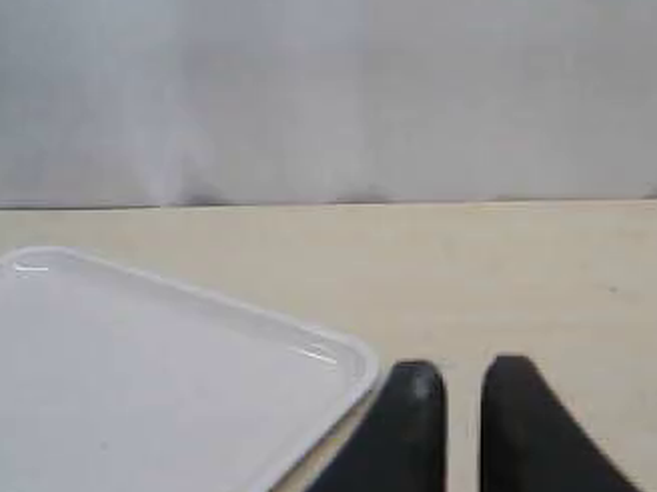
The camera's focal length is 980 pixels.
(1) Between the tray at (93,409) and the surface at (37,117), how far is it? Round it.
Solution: approx. 26 cm
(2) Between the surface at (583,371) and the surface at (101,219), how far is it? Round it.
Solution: approx. 36 cm
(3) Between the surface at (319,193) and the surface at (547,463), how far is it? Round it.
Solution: approx. 63 cm
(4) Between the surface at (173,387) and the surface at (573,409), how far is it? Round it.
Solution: approx. 20 cm
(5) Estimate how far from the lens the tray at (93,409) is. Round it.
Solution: approx. 51 cm
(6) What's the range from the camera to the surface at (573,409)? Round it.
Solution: approx. 49 cm
